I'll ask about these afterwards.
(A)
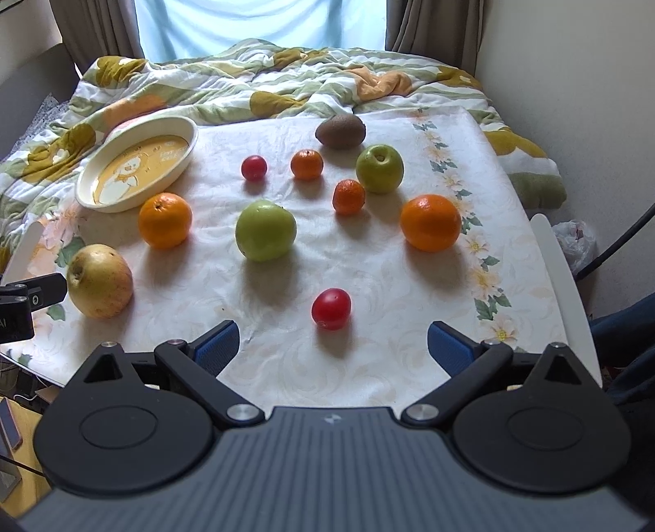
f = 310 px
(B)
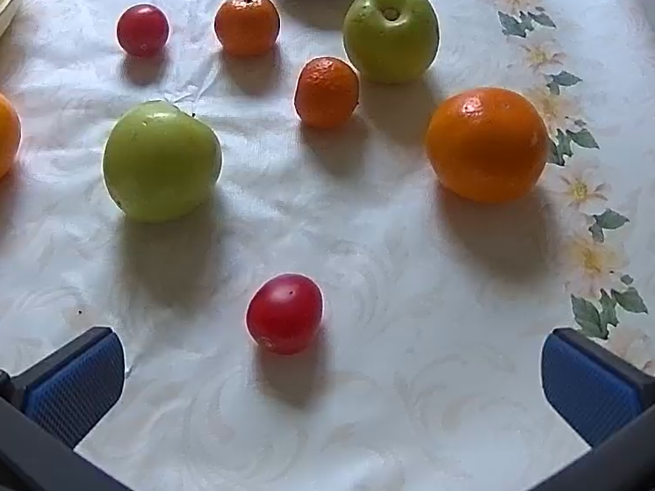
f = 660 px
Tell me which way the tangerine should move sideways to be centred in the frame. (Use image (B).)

left

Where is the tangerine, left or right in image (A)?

right

